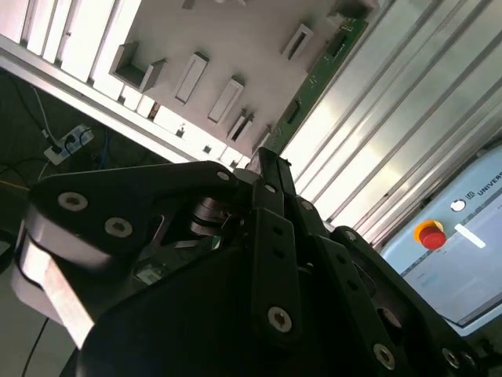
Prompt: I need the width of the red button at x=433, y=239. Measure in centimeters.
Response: 3.0 cm

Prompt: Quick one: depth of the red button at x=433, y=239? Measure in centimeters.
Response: 38.7 cm

